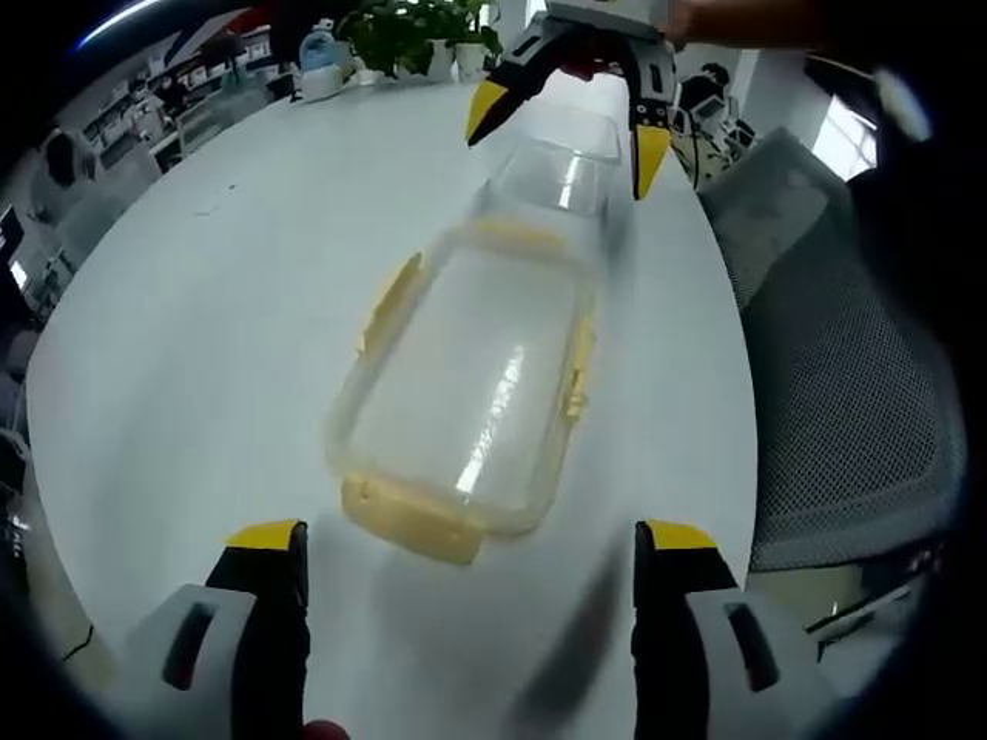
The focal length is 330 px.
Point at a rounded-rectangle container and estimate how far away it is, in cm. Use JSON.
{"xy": [457, 407], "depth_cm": 15.8}
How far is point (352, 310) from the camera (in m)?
0.18
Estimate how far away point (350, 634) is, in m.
0.10
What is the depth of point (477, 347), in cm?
17.5
